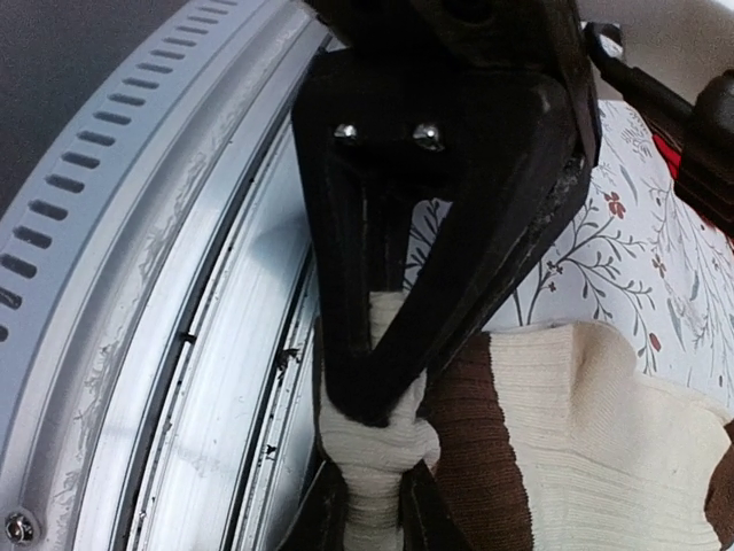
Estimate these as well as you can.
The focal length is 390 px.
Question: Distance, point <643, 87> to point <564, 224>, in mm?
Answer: 40 millimeters

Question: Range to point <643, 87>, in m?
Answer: 0.062 meters

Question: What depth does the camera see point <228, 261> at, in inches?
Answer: 4.6 inches

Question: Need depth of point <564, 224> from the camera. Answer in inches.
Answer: 3.6 inches

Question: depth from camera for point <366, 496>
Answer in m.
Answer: 0.076 meters

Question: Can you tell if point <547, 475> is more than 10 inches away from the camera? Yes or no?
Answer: No

